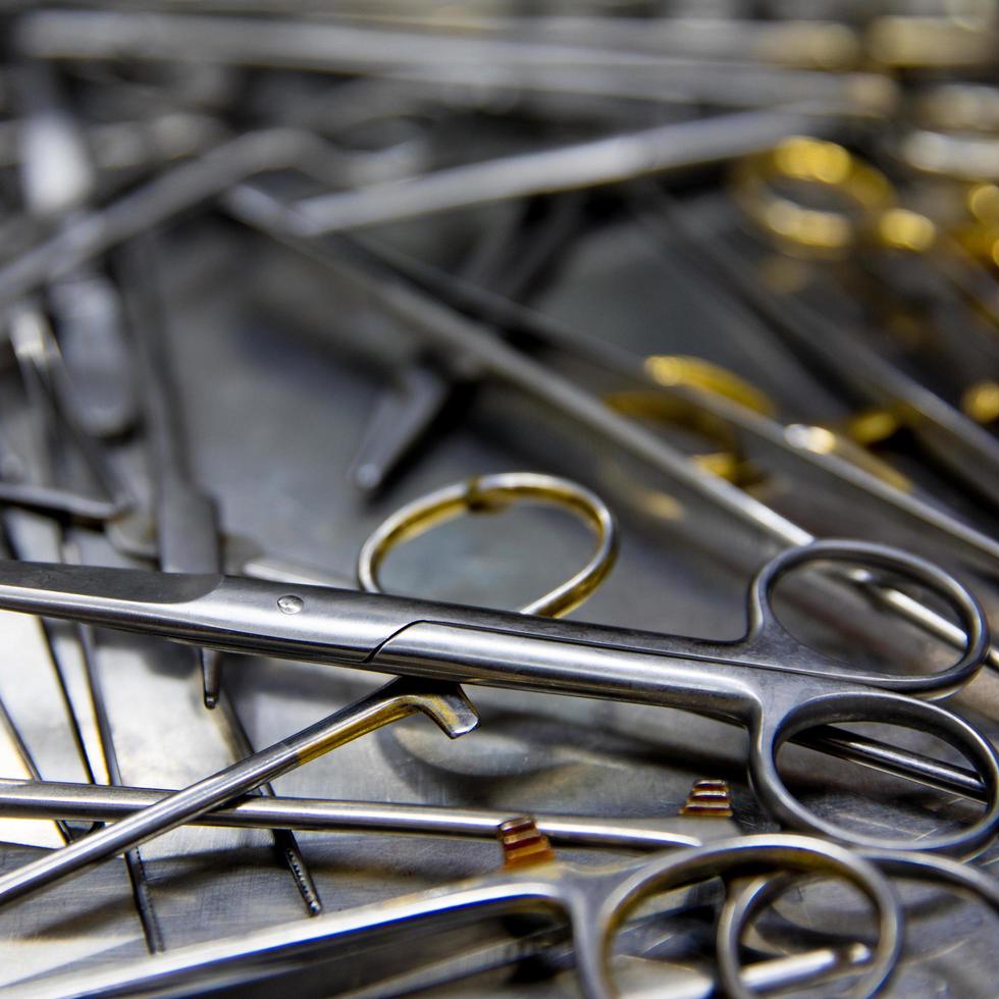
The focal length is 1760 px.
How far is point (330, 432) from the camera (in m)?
0.265
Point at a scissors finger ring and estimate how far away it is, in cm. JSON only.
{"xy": [500, 500], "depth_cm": 22.8}
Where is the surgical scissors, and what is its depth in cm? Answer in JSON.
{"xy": [524, 648], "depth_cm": 19.7}
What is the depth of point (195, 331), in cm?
28.8
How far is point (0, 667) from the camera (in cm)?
21.9
